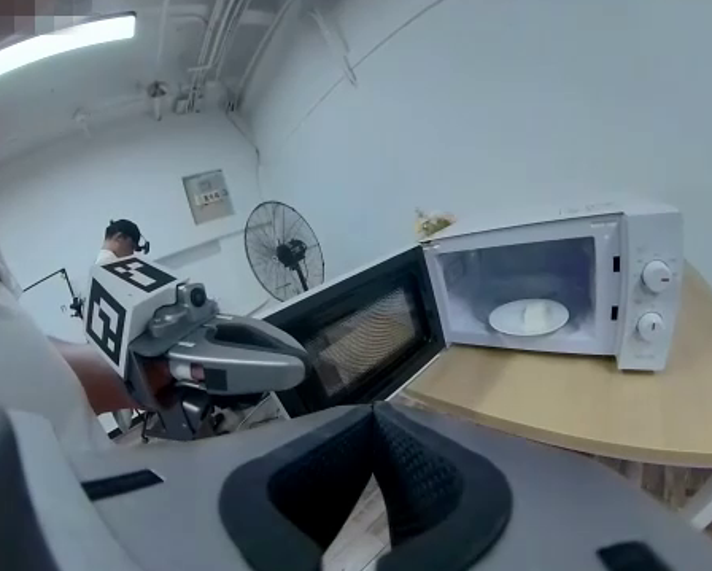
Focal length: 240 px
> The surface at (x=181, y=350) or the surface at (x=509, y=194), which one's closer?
the surface at (x=181, y=350)
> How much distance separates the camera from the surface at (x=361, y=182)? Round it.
6 ft
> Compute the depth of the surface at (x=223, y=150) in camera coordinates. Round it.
9 ft
